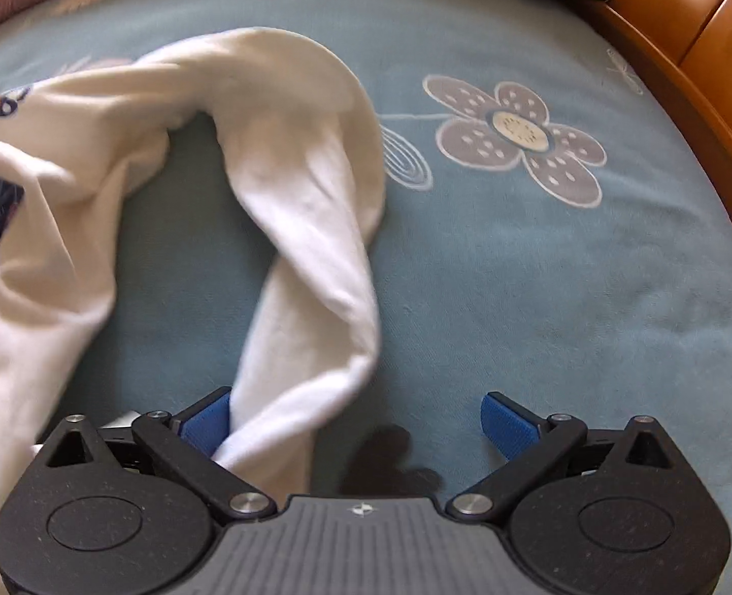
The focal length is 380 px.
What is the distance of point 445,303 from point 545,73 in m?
0.301

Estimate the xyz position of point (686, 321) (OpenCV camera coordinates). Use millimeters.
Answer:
(219, 15, 188)

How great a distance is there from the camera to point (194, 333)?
0.499 feet

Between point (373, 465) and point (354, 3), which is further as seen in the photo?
point (354, 3)

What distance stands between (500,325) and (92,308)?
7.50 inches

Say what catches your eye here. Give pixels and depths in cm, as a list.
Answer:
- looped white sleeve (314, 200): 14.0 cm

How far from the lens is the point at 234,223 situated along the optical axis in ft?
0.581

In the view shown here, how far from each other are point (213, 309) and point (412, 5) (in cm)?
39.8

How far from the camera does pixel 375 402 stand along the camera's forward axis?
150mm

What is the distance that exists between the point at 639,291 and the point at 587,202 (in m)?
0.070

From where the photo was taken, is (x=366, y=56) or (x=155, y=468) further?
(x=366, y=56)

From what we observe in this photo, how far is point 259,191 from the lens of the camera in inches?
5.68

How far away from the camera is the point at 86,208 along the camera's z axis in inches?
5.78

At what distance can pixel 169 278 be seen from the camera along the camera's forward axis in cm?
16.0

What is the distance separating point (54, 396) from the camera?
0.375 ft

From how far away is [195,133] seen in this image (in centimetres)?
20.1

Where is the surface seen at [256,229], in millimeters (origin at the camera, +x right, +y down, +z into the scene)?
(-54, -33, 177)

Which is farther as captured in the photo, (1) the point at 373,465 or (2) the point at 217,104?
(2) the point at 217,104
